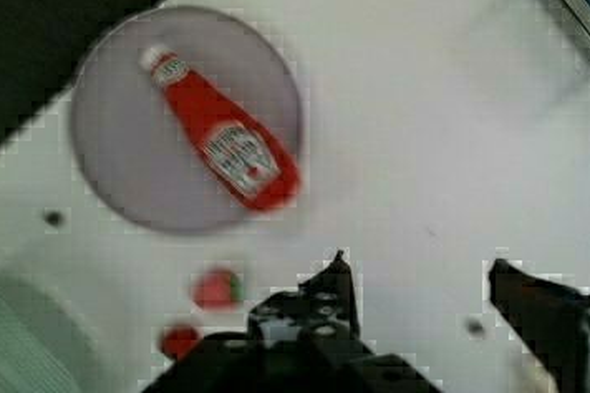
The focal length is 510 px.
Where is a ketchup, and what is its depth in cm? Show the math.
Location: (221, 145)
Edge pixels: (144, 55), (288, 199)
Span in pixels = √((288 − 144)² + (199 − 55)²) = 204 px
Actual span ≈ 21.3 cm
Depth = focal length × actual span / span in pixels = 510 × 21.3 / 204 = 53.2 cm
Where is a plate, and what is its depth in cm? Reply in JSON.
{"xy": [120, 135], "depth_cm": 53.4}
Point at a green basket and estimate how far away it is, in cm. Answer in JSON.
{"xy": [10, 344], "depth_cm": 54.9}
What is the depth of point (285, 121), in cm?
54.9
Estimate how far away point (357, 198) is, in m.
0.562
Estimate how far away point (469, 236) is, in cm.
57.0
